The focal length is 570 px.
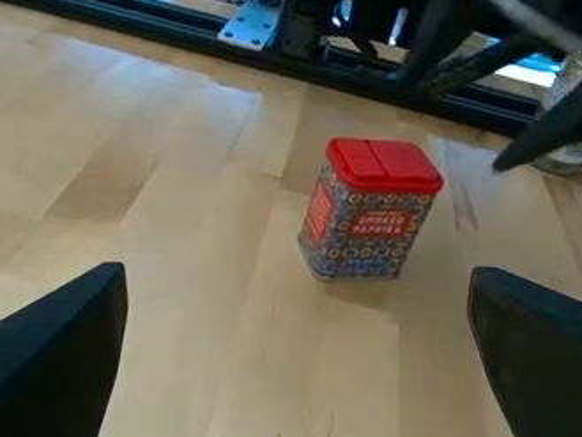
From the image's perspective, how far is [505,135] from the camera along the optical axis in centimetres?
61.4

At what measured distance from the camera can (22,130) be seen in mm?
425

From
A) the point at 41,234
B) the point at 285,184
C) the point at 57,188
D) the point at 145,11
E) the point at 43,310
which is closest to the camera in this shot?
the point at 43,310

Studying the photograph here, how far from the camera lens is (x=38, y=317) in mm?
78

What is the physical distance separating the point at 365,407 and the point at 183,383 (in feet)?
0.317

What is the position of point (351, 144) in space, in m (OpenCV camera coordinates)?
(0.035, -0.045, 0.352)

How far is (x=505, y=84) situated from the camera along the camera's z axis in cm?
68.6

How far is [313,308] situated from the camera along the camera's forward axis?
358mm

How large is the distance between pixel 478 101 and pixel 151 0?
1.270 feet

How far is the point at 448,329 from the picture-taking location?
37.3 cm

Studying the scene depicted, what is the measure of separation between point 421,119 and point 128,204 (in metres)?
0.337

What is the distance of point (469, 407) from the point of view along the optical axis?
1.082 ft

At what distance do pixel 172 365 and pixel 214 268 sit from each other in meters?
0.080

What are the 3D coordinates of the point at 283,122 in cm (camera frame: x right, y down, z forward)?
(-0.8, -8.8, 52.9)

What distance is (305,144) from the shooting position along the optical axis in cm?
50.9

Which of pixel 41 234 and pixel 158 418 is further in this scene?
pixel 41 234

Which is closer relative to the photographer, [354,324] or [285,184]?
[354,324]

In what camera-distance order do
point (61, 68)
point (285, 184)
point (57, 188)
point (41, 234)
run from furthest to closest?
point (61, 68) → point (285, 184) → point (57, 188) → point (41, 234)

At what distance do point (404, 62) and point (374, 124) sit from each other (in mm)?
202

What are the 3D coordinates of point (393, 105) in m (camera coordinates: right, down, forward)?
(0.106, -0.119, 0.611)

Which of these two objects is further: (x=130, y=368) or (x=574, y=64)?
(x=574, y=64)

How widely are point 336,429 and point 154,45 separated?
44.9cm

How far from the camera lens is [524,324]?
9.2 centimetres
